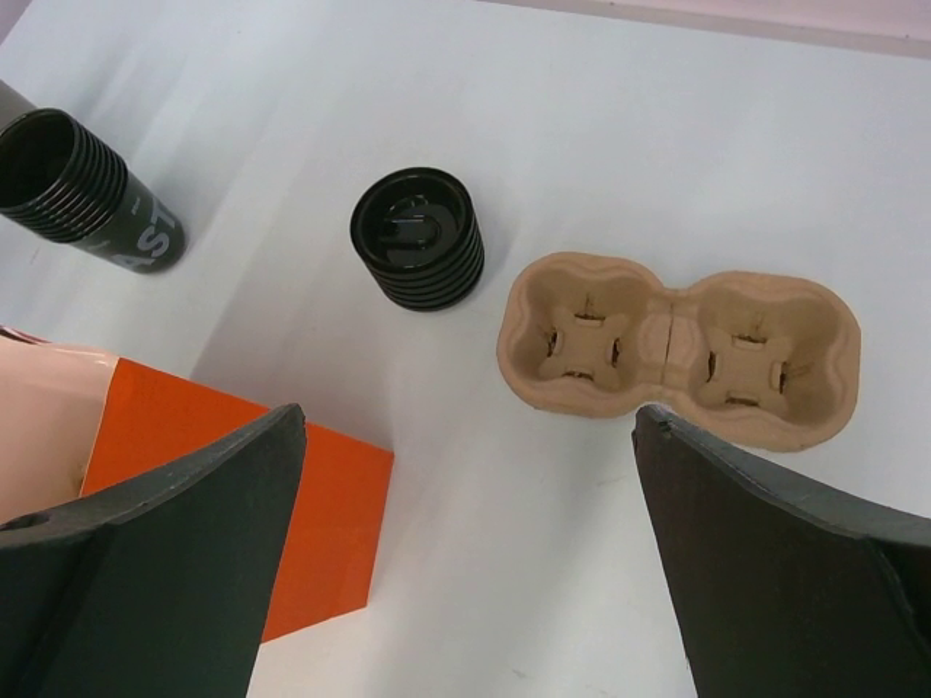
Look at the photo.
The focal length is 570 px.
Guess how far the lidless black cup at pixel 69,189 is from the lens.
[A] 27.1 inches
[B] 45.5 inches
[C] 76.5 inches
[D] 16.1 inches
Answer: [D]
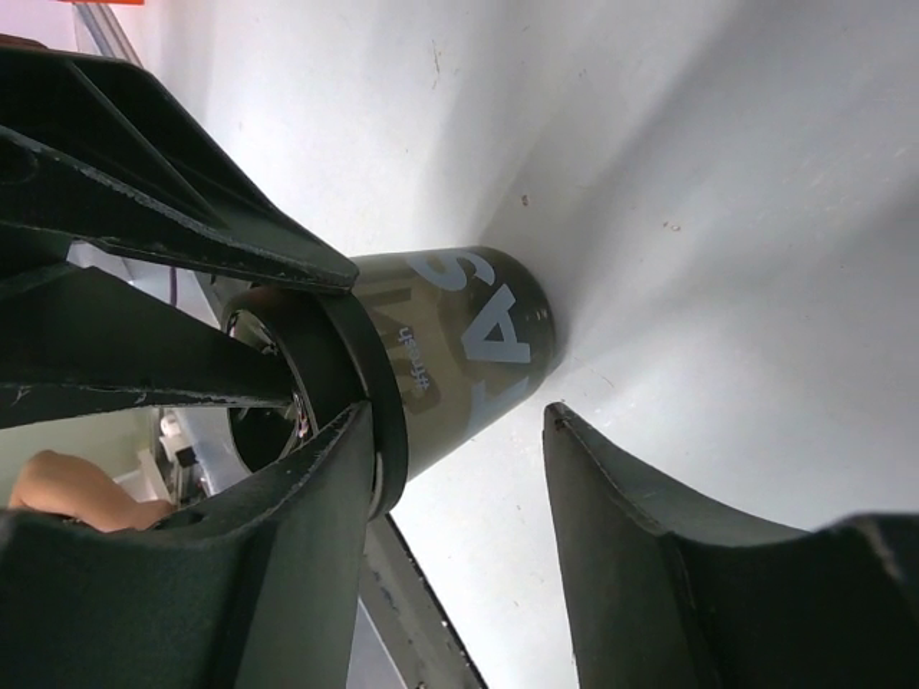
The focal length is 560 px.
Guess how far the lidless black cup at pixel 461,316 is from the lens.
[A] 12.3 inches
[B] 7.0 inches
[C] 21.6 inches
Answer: [B]
